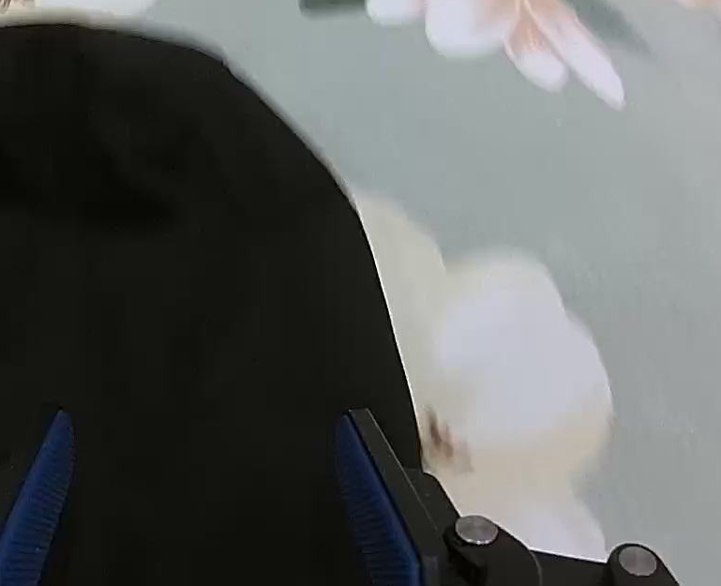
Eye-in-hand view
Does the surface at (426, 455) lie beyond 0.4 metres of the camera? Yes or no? no
